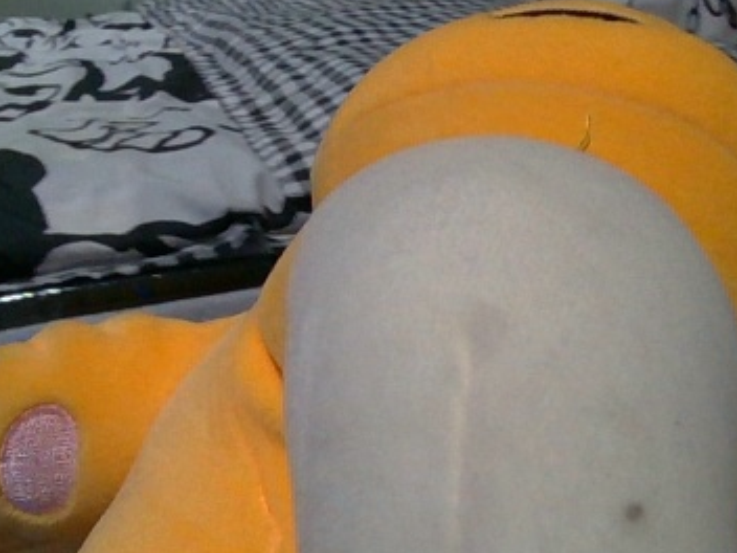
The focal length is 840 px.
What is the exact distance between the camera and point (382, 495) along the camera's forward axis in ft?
0.21

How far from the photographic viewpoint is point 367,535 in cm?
6.4

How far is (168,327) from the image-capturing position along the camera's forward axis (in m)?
0.15

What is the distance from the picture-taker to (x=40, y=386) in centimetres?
13.4

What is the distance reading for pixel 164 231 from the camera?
0.45 m

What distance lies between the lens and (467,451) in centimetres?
6.1

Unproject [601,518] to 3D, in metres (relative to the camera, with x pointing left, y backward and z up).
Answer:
(-0.017, -0.060, -0.018)

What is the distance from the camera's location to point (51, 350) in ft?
0.45

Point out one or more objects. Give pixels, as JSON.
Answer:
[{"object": "plush toy", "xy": [547, 424]}]

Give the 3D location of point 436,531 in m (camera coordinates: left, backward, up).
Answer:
(-0.005, -0.061, -0.019)

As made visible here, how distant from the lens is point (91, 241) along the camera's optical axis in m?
0.44
